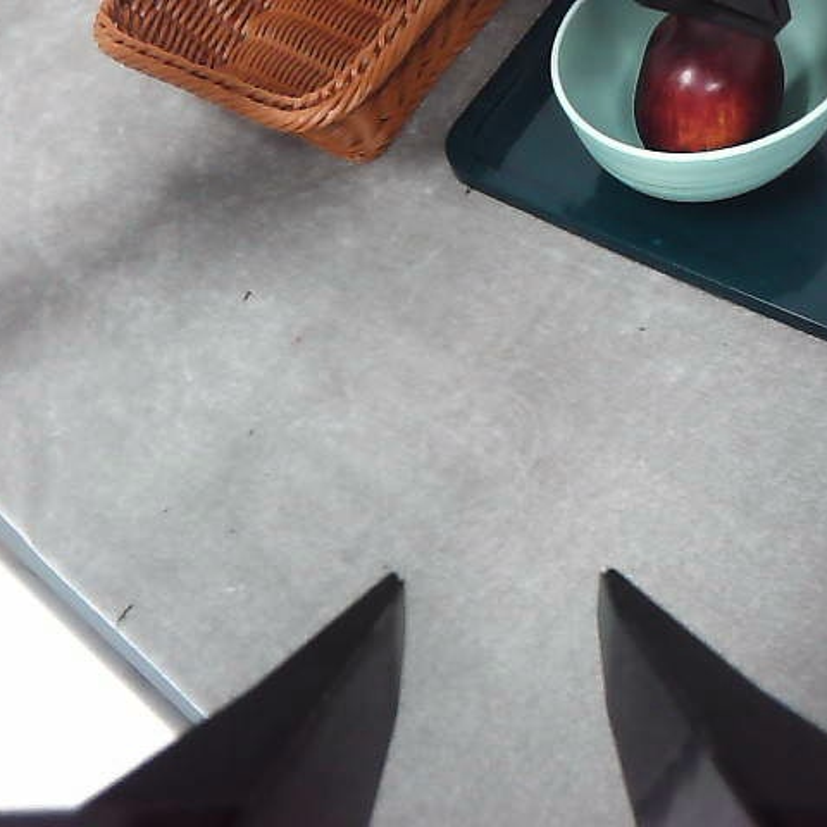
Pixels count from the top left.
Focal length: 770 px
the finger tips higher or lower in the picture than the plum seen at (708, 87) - lower
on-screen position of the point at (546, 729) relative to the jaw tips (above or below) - below
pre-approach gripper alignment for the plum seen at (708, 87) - 0.081 m right, then 0.080 m up
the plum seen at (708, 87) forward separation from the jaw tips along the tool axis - 0.221 m
